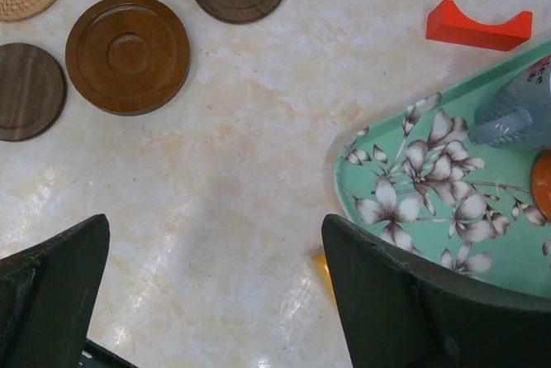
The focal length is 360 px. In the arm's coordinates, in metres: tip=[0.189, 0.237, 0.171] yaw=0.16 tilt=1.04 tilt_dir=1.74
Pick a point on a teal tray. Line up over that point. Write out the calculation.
Teal tray: pixel (437, 193)
Going straight down, the gripper lands at: (221, 227)
Error right in the picture ≈ 0.184 m
Error up in the picture ≈ 0.029 m
Picture right, in the arm's axes = (cos(yaw), sin(yaw)) = (cos(0.16), sin(0.16)) = (0.987, 0.159)
Picture up, in the arm's axes = (-sin(yaw), cos(yaw)) = (-0.159, 0.987)
Move = error right × picture right + error up × picture up = 0.184 × (0.987, 0.159) + 0.029 × (-0.159, 0.987) = (0.177, 0.058) m
Goal = tip + move = (0.189, 0.237) + (0.177, 0.058) = (0.366, 0.295) m
Length of the move = √(0.177² + 0.058²) = 0.186 m
Lined up before moving (within 0.02 m)? 0.186 ≥ 0.02, so no
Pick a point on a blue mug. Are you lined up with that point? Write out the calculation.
Blue mug: pixel (524, 119)
Going straight down, the gripper lands at: (221, 227)
Error right in the picture ≈ 0.205 m
Error up in the picture ≈ 0.072 m
Picture right, in the arm's axes = (cos(yaw), sin(yaw)) = (cos(0.16), sin(0.16)) = (0.987, 0.159)
Picture up, in the arm's axes = (-sin(yaw), cos(yaw)) = (-0.159, 0.987)
Move = error right × picture right + error up × picture up = 0.205 × (0.987, 0.159) + 0.072 × (-0.159, 0.987) = (0.191, 0.104) m
Goal = tip + move = (0.189, 0.237) + (0.191, 0.104) = (0.380, 0.341) m
Length of the move = √(0.191² + 0.104²) = 0.217 m
Lined up (within 0.02 m)? 0.217 ≥ 0.02, so no
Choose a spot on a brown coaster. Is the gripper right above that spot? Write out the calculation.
Brown coaster: pixel (16, 86)
Going straight down, the gripper lands at: (221, 227)
Error right in the picture ≈ -0.182 m
Error up in the picture ≈ 0.123 m
Picture right, in the arm's axes = (cos(yaw), sin(yaw)) = (cos(0.16), sin(0.16)) = (0.987, 0.159)
Picture up, in the arm's axes = (-sin(yaw), cos(yaw)) = (-0.159, 0.987)
Move = error right × picture right + error up × picture up = -0.182 × (0.987, 0.159) + 0.123 × (-0.159, 0.987) = (-0.199, 0.092) m
Goal = tip + move = (0.189, 0.237) + (-0.199, 0.092) = (-0.010, 0.329) m
Length of the move = √((-0.199)² + 0.092²) = 0.219 m
Lined up (within 0.02 m)? 0.219 ≥ 0.02, so no
